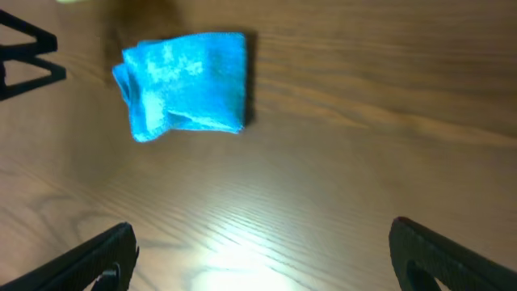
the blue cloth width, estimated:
15 centimeters
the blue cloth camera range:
29 centimeters
